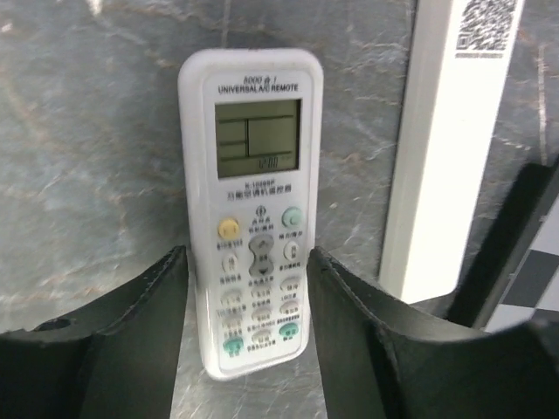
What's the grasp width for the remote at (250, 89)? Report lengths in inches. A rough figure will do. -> 2 inches
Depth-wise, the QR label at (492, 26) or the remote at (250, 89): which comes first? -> the remote
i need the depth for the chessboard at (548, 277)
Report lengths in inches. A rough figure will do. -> 9 inches
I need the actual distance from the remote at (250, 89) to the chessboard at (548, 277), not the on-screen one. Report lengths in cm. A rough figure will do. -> 22 centimeters
